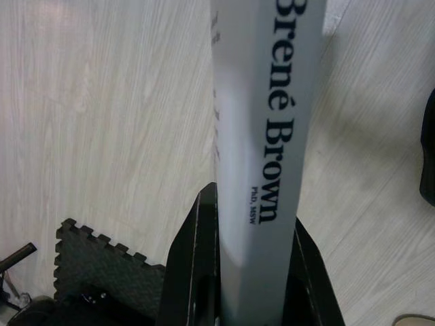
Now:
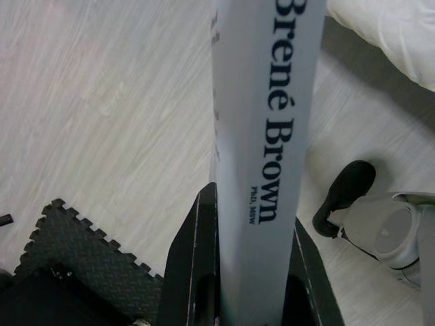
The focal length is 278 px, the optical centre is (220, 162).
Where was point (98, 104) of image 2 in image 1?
[70, 100]
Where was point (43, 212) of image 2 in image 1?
[57, 237]
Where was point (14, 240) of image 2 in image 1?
[44, 267]
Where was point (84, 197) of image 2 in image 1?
[92, 211]
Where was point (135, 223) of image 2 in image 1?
[154, 230]
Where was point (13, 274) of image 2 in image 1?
[55, 300]
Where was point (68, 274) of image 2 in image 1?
[102, 295]
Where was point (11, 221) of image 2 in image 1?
[35, 248]
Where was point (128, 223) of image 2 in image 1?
[146, 232]
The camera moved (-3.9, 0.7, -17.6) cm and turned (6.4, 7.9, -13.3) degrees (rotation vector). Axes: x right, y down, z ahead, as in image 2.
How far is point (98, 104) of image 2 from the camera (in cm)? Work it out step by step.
In image 1: (70, 100)
Lens distortion: small
Corrected for the turn = (70, 100) rotated by (-6.4, -7.9, 13.3) degrees = (38, 89)
Parallax in x = 38 − 98 = -60 px
Pixels from centre = 38 − 220 = -182 px
Depth = (focal length × move right − pixels from centre × move ahead) / parallax = (278 × (-3.9) − (-182) × (-17.6)) / (-60) = (-1084.2 − 3203.2) / (-60) = -4287.4 / (-60) = 71.5 cm
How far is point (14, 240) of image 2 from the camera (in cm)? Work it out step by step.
In image 1: (44, 267)
Lens distortion: small
Corrected for the turn = (44, 267) rotated by (-6.4, -7.9, 13.3) degrees = (-53, 262)
Parallax in x = -53 − 14 = -67 px
Pixels from centre = -53 − 220 = -273 px
Depth = (focal length × move right − pixels from centre × move ahead) / parallax = (278 × (-3.9) − (-273) × (-17.6)) / (-67) = (-1084.2 − 4804.8) / (-67) = -5889 / (-67) = 87.9 cm
